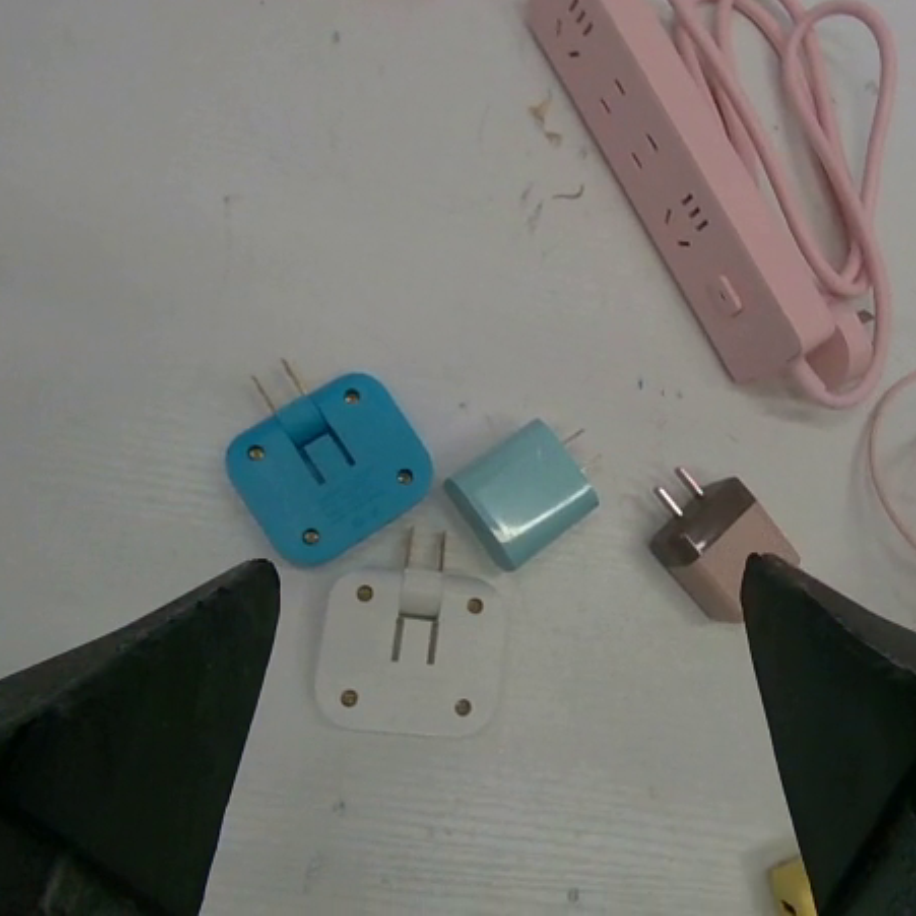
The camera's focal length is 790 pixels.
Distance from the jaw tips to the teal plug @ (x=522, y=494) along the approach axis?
96 mm in the pointing direction.
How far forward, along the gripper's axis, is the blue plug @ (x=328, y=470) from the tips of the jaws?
Roughly 100 mm.
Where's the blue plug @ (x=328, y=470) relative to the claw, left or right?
Left!
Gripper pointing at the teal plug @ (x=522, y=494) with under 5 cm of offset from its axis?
no
